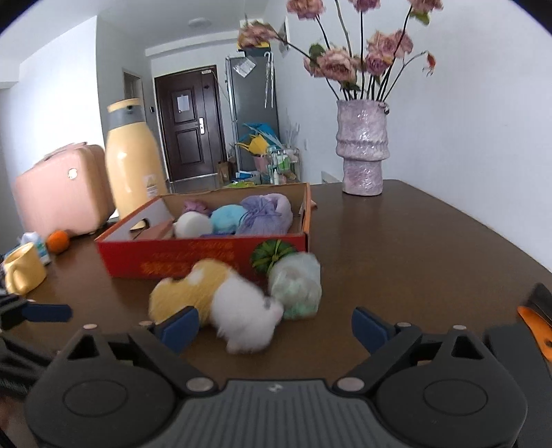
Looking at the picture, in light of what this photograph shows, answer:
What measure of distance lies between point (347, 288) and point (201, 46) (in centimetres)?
504.0

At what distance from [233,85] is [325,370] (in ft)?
10.405

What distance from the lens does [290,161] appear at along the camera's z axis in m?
2.027

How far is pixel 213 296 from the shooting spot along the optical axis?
0.800 feet

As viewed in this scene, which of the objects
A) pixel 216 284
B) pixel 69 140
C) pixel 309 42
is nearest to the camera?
pixel 216 284

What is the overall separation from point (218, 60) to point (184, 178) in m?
2.381

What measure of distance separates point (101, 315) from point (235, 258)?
209 mm

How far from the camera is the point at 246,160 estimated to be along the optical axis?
117.75 inches

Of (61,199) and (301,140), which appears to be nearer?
(61,199)

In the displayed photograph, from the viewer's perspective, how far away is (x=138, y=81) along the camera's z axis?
9.867ft

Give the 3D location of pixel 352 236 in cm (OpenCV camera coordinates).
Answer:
(12.7, -2.1, 42.7)

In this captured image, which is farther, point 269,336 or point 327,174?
point 327,174

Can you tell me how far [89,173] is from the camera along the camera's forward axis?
493mm

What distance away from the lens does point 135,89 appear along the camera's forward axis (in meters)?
3.062

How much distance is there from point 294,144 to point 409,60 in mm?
1811

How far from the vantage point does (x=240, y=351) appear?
234mm

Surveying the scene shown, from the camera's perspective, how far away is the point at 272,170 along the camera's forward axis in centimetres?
212.9

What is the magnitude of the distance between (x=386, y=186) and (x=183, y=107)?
15.052 feet

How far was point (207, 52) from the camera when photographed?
350.7cm

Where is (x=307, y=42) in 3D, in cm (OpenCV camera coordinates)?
(19.4, -136.8, 128.5)

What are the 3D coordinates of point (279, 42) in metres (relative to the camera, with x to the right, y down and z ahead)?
(0.020, -2.010, 1.906)

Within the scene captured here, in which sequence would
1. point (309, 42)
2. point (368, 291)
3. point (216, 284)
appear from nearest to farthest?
point (216, 284) → point (368, 291) → point (309, 42)
